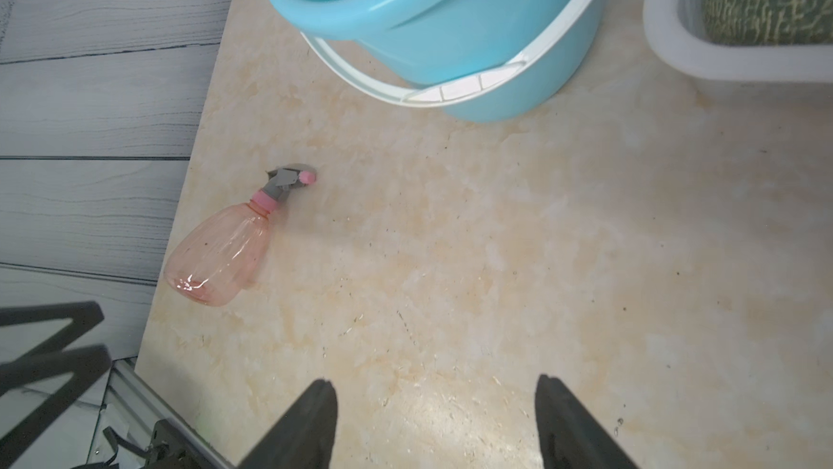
To reach the pink spray bottle seen at (209, 269), does the light-blue bucket seen at (482, 23) need to go left or right, judging by the image?
left
Gripper needs clearance from the white basket seen at (663, 7). Right or left?
left
How does the white basket seen at (663, 7) compare with the pink spray bottle seen at (209, 269) in distance from the camera? Answer farther or closer.
closer
